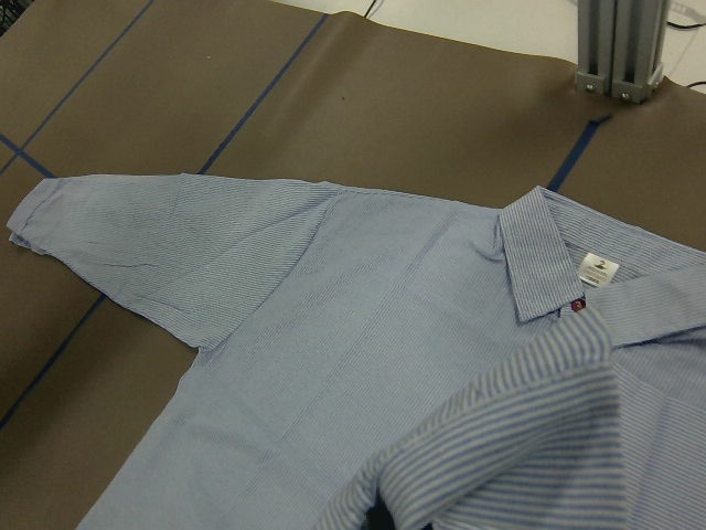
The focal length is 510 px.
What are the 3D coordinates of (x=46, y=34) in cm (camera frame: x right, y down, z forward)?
(-60.8, -45.2, 100.3)

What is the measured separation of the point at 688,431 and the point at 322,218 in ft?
1.185

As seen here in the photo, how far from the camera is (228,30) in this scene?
76.9 centimetres

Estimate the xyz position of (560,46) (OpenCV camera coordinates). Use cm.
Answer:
(26.6, -27.9, 65.6)

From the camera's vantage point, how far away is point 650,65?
16.62 inches

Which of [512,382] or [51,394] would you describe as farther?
[51,394]

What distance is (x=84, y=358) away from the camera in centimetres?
58.2

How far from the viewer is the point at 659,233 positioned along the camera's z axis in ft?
1.339

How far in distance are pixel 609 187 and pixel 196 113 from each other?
533 millimetres

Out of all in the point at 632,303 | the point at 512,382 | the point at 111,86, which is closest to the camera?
the point at 512,382

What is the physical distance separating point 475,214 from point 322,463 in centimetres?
25.8

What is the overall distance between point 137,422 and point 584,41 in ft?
1.809

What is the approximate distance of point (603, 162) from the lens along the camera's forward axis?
45.3cm

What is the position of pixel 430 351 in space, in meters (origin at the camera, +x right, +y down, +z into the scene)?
(0.065, 0.075, 0.432)

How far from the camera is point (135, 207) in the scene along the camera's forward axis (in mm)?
666

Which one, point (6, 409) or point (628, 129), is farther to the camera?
point (6, 409)

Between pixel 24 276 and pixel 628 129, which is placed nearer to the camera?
pixel 628 129

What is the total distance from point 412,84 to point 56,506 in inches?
22.82

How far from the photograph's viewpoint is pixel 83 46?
92.2cm

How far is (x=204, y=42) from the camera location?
779mm

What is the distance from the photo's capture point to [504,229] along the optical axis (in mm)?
450

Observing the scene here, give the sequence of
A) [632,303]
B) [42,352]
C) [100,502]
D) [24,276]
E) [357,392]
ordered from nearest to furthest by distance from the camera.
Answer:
[632,303] → [357,392] → [100,502] → [42,352] → [24,276]

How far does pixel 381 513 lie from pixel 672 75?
24.98 inches
